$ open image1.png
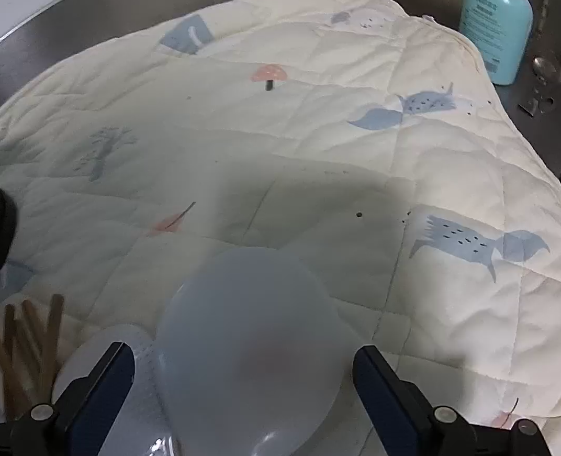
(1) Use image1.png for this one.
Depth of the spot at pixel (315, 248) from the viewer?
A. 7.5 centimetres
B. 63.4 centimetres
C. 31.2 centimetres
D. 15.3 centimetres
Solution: D. 15.3 centimetres
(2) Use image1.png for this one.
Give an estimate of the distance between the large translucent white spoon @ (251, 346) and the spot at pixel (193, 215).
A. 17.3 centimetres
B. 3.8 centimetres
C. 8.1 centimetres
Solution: C. 8.1 centimetres
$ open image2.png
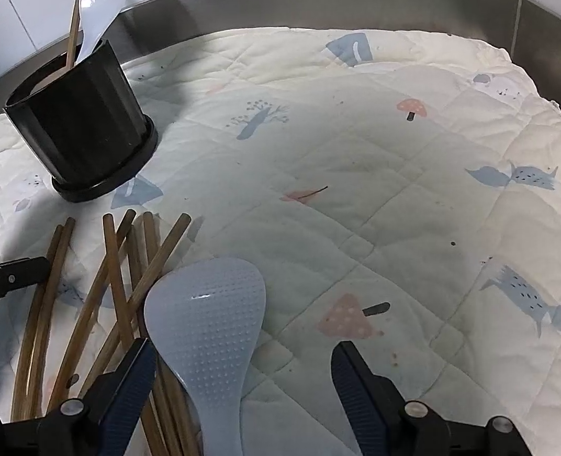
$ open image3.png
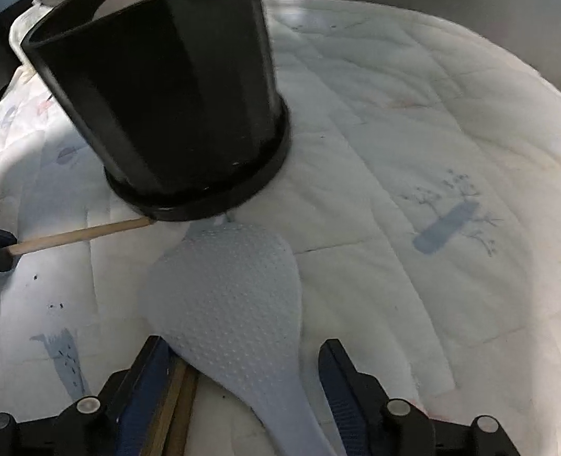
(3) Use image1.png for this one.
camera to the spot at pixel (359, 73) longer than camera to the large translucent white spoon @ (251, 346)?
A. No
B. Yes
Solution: B. Yes
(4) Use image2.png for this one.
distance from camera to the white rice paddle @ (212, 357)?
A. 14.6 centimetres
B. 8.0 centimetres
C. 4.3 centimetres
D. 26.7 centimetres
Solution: A. 14.6 centimetres
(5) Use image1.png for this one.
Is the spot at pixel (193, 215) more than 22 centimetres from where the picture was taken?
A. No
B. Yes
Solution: A. No
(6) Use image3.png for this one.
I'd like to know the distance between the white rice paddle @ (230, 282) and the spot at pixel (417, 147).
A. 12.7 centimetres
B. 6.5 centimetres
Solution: A. 12.7 centimetres
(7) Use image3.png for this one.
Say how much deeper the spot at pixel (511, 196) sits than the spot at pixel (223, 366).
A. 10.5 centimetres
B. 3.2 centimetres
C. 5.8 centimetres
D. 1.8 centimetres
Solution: B. 3.2 centimetres
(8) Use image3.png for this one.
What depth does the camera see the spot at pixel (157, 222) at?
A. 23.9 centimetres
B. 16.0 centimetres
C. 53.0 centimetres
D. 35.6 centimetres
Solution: B. 16.0 centimetres
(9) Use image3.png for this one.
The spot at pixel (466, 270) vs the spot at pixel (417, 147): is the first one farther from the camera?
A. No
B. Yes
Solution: A. No
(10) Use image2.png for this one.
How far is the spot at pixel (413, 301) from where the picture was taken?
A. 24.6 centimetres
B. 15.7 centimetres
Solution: B. 15.7 centimetres
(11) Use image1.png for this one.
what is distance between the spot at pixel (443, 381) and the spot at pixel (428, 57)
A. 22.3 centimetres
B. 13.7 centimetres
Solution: A. 22.3 centimetres
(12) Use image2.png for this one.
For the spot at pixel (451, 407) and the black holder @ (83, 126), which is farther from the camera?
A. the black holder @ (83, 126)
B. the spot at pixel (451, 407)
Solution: A. the black holder @ (83, 126)
